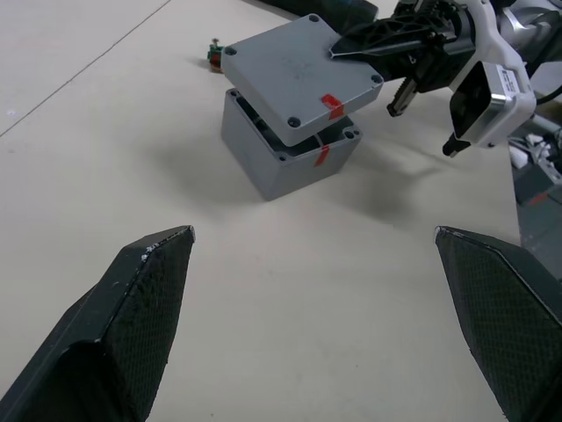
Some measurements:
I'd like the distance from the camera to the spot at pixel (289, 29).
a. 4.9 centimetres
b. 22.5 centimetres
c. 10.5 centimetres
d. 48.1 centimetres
b

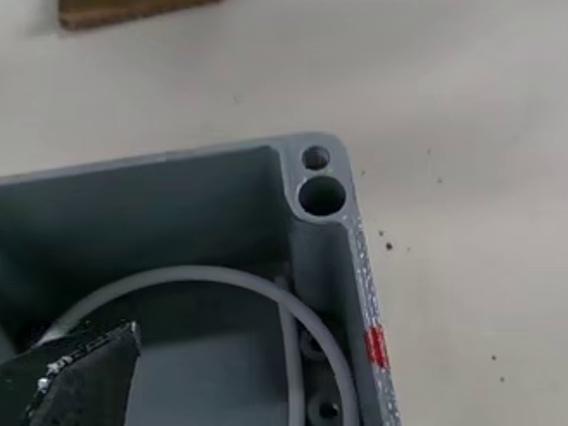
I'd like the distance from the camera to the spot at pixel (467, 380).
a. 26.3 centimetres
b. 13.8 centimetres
b

